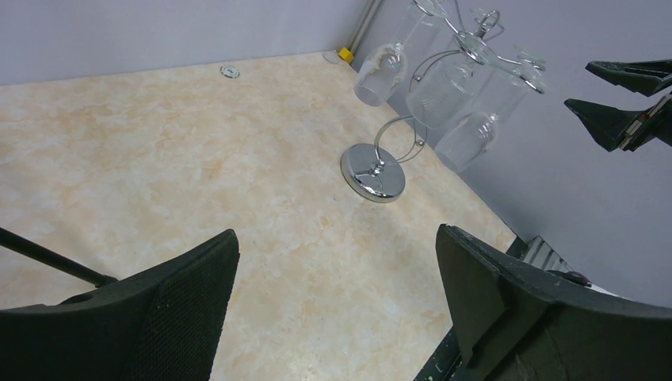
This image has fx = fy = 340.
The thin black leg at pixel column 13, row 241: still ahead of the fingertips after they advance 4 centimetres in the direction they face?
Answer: Yes.
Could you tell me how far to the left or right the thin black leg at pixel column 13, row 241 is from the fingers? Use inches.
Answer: 11.4 to the left
